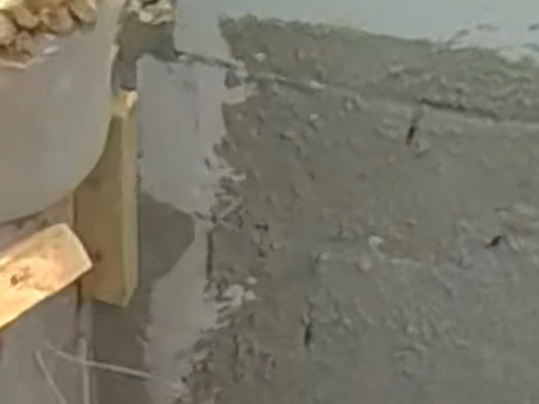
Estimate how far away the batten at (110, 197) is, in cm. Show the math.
Edges: (119, 92), (122, 306)
True size ~ 21.6 cm
Apparent size = sqrt((122 - 119)**2 + (306 - 92)**2) = 214 px
Focal length ~ 1020 px
Depth = focal length * true size / apparent size = 1020 * 21.6 / 214 = 103.0 cm
